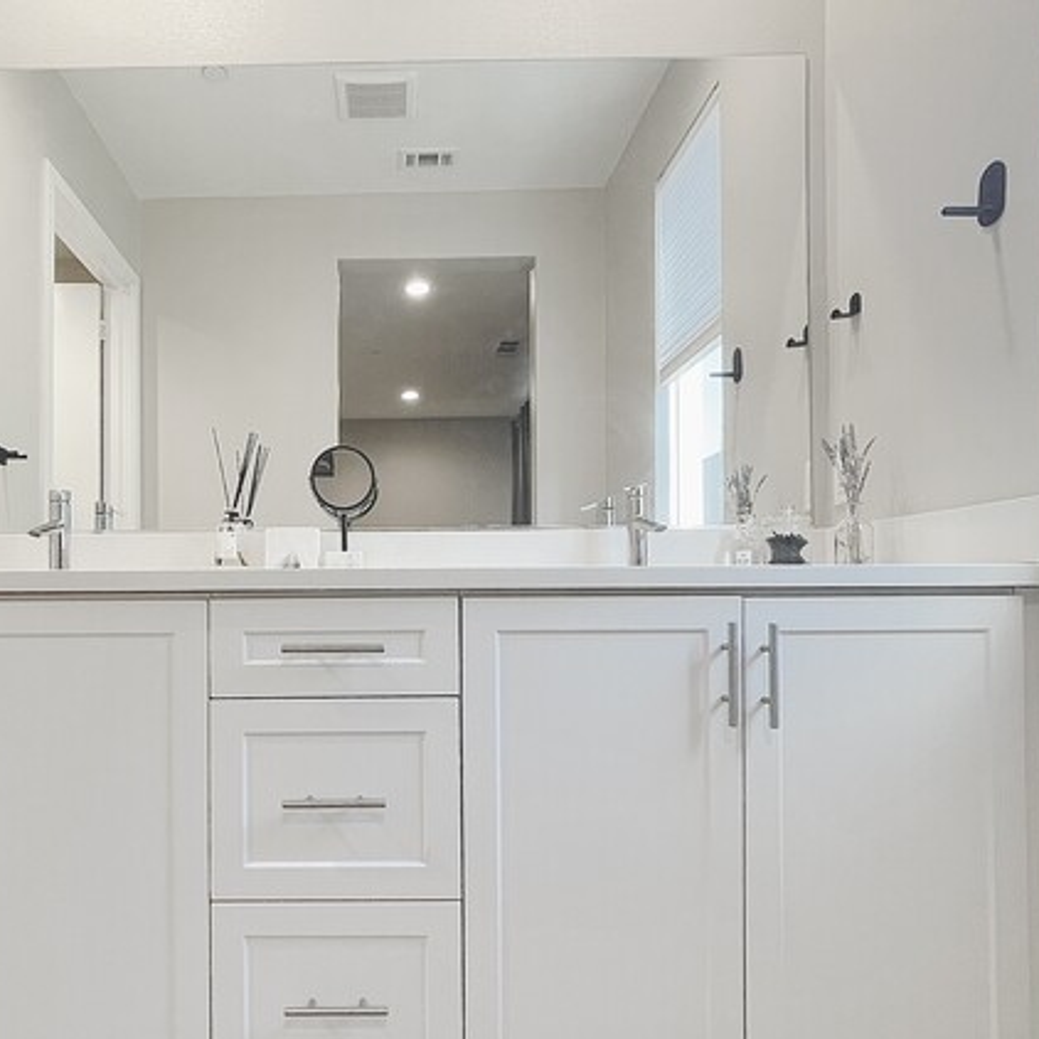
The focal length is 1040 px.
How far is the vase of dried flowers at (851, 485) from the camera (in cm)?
200.6
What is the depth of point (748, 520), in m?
2.166
